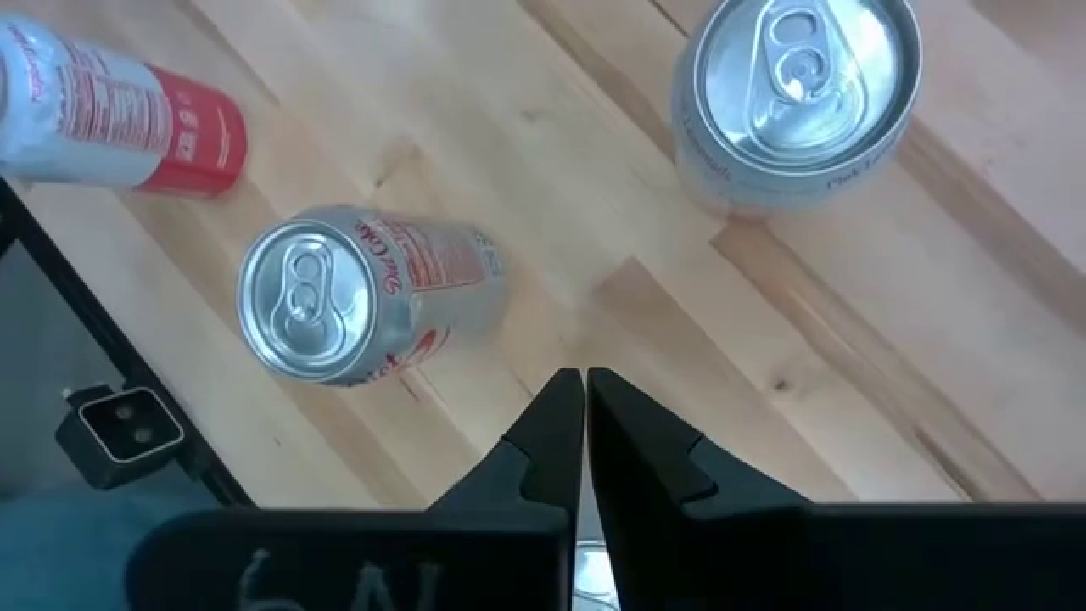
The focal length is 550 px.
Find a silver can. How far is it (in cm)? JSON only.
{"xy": [370, 285], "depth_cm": 17.6}
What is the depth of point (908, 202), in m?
0.240
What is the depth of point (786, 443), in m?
0.260
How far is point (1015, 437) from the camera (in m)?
0.236
